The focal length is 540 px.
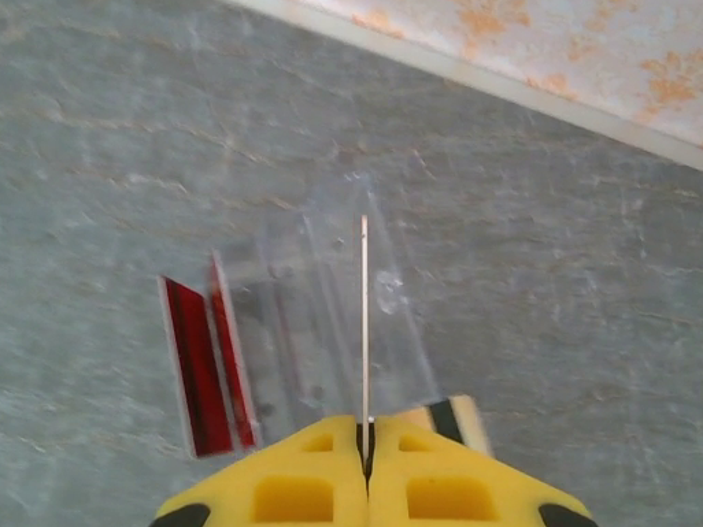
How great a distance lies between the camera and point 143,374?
29.5cm

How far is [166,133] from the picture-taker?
0.34m

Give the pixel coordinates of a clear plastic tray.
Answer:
(311, 310)

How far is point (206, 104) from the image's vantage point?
1.152 feet

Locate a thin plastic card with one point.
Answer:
[366,316]

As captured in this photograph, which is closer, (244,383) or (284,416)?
(244,383)

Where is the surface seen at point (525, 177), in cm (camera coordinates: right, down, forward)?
(11.7, -5.8, 35.5)

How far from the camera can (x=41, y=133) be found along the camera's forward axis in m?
0.34

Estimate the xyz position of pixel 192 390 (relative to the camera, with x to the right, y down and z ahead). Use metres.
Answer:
(-0.071, 0.057, 0.244)

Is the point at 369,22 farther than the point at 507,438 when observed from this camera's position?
Yes

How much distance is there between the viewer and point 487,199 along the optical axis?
0.35m

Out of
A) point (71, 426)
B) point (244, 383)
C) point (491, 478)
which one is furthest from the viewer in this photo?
point (71, 426)

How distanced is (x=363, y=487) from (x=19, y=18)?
41.7cm

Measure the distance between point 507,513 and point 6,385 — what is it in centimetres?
30.3

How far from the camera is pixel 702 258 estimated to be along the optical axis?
34.7 centimetres

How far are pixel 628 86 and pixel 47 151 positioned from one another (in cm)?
39.1

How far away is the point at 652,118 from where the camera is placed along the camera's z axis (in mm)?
383

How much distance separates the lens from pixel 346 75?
1.207ft
